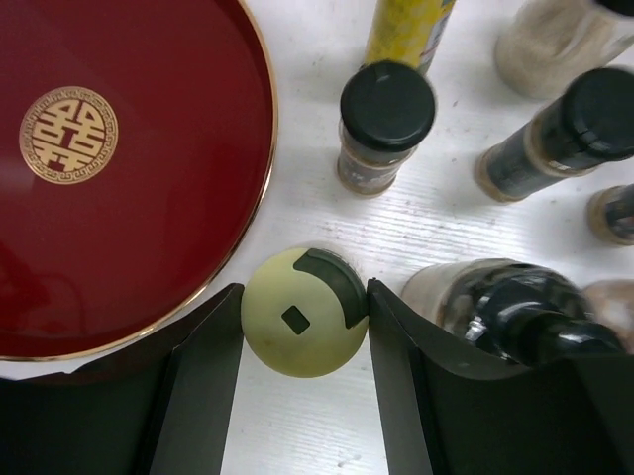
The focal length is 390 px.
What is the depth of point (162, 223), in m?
0.264
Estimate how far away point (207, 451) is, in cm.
9.6
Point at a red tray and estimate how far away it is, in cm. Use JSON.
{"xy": [140, 128], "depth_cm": 27.0}
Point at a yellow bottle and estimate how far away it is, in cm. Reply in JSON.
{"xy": [408, 27], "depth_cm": 19.5}
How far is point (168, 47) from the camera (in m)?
0.276
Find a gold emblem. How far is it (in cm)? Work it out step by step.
Pixel: (69, 129)
Opposite edges: (20, 135), (117, 135)
Size in the image = 117 - 20 = 97 px
Real size ≈ 7.0 cm
Depth = focal length × real size / size in the image = 390 × 7.0 / 97 = 28.1 cm
